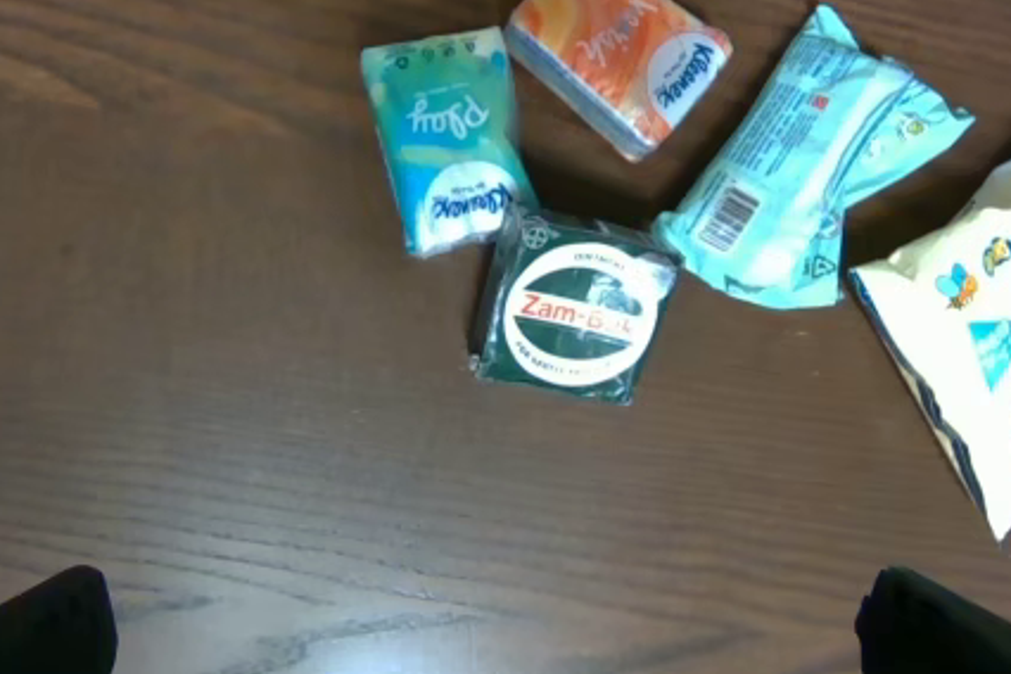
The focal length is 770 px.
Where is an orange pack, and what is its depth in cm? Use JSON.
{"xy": [627, 55], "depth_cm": 28.3}
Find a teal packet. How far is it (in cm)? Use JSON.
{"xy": [848, 124], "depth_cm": 29.0}
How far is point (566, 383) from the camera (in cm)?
28.6
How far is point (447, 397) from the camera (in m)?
0.308
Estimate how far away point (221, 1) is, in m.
0.297
